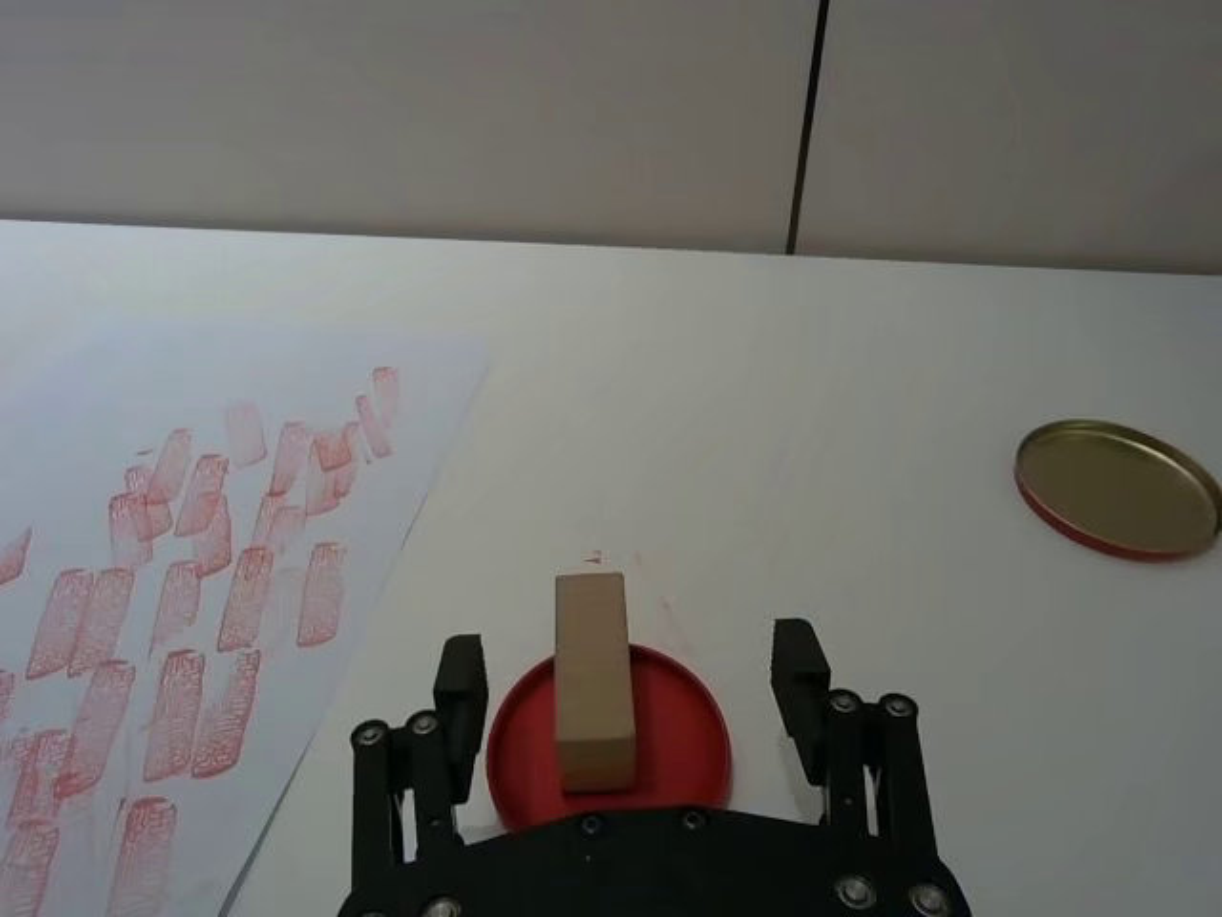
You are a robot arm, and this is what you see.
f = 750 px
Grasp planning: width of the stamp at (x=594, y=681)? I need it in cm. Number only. 1.7
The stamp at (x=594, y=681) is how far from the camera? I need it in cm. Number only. 17.6
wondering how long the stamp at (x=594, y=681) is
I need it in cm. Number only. 5.4
